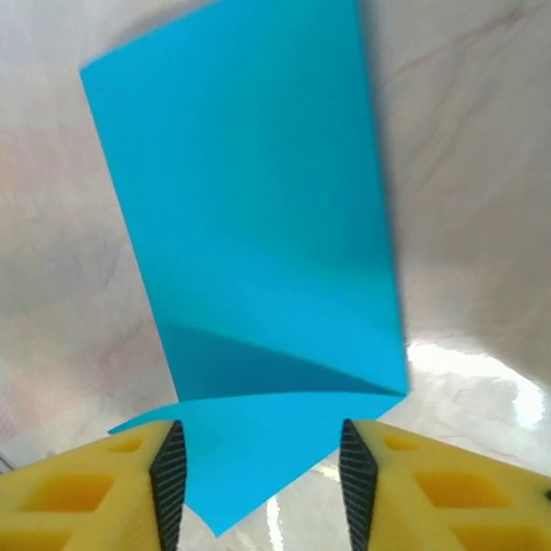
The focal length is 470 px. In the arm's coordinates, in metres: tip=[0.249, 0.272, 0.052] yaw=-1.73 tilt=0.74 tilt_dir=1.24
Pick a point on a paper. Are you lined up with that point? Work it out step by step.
Paper: at (232, 115)
Where the gripper would land if lowered vertically: (372, 358)
Offset right in the picture ≈ -0.044 m
Offset up in the picture ≈ 0.061 m
Picture right, in the arm's axes = (cos(yaw), sin(yaw)) = (cos(-1.73), sin(-1.73)) = (-0.159, -0.987)
Picture up, in the arm's axes = (-sin(yaw), cos(yaw)) = (0.987, -0.159)
Move = offset right · picture right + offset up · picture up = -0.044 · (-0.159, -0.987) + 0.061 · (0.987, -0.159) = (0.067, 0.034) m
New position = tip + move = (0.249, 0.272) + (0.067, 0.034) = (0.316, 0.306) m
Distance to move = √(0.067² + 0.034²) = 0.075 m
Lined up (within 0.02 m)? 0.075 ≥ 0.02, so no
